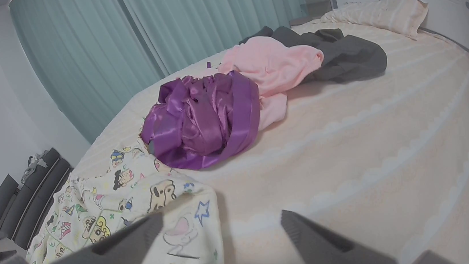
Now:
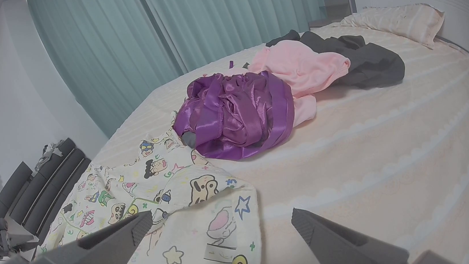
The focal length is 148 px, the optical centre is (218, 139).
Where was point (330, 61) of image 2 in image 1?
[301, 55]
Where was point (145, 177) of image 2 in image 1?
[114, 188]
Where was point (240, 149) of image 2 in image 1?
[201, 157]
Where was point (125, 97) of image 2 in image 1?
[107, 103]
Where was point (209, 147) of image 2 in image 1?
[172, 156]
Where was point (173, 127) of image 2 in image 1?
[140, 135]
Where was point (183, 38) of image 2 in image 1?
[163, 41]
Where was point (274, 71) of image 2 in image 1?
[243, 70]
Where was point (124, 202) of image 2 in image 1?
[94, 214]
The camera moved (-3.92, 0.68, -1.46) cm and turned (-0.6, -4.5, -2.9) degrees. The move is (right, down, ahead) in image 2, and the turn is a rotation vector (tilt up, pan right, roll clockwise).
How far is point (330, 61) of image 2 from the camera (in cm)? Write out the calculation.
Match in image 1: (301, 55)
Lens distortion: too large to triangulate
Depth by eye ≈ 19.2 cm
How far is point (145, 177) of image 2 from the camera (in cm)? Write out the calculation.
Match in image 1: (114, 188)
Lens distortion: too large to triangulate
Depth by eye ≈ 26.8 cm
